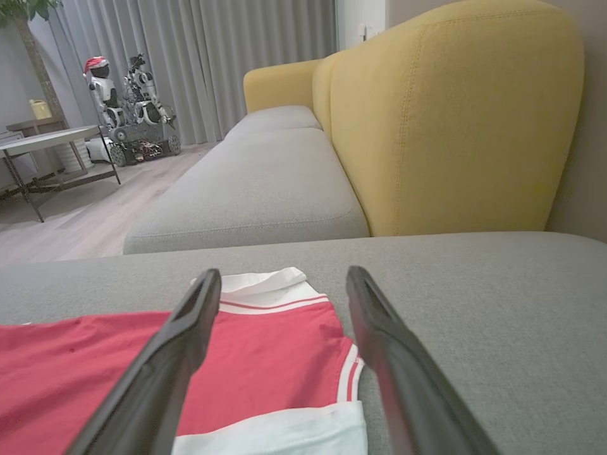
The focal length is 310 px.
What's the distance from my viewpoint to the table located at (32, 142) in m? If it isn't there, say 'none'.
1.72
